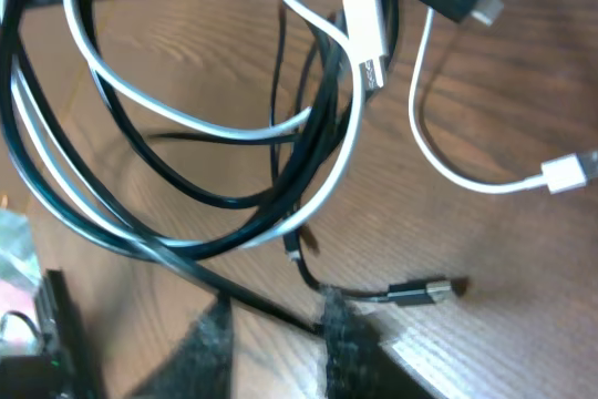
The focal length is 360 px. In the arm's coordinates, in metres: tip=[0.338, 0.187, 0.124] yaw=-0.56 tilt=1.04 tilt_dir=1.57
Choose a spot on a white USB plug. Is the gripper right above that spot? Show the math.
White USB plug: pixel (584, 170)
Where the gripper would land: (437, 338)
Gap right in the picture ≈ 0.076 m
Gap up in the picture ≈ 0.070 m
Picture right, in the arm's axes = (cos(yaw), sin(yaw)) = (cos(-0.56), sin(-0.56)) = (0.847, -0.531)
Picture up, in the arm's axes = (-sin(yaw), cos(yaw)) = (0.531, 0.847)
Move = gap right × picture right + gap up × picture up = 0.076 × (0.847, -0.531) + 0.070 × (0.531, 0.847) = (0.102, 0.019) m
New position = tip + move = (0.338, 0.187) + (0.102, 0.019) = (0.440, 0.206) m
Length of the move = √(0.102² + 0.019²) = 0.104 m
Lined up (within 0.02 m)? 0.104 ≥ 0.02, so no
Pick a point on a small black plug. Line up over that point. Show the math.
Small black plug: pixel (423, 290)
Where the gripper would land: (437, 338)
Gap right in the picture ≈ -0.004 m
Gap up in the picture ≈ 0.025 m
Picture right, in the arm's axes = (cos(yaw), sin(yaw)) = (cos(-0.56), sin(-0.56)) = (0.847, -0.531)
Picture up, in the arm's axes = (-sin(yaw), cos(yaw)) = (0.531, 0.847)
Move = gap right × picture right + gap up × picture up = -0.004 × (0.847, -0.531) + 0.025 × (0.531, 0.847) = (0.010, 0.023) m
New position = tip + move = (0.338, 0.187) + (0.010, 0.023) = (0.348, 0.210) m
Length of the move = √(0.010² + 0.023²) = 0.025 m
Already lined up (within 0.02 m)? 0.025 ≥ 0.02, so no
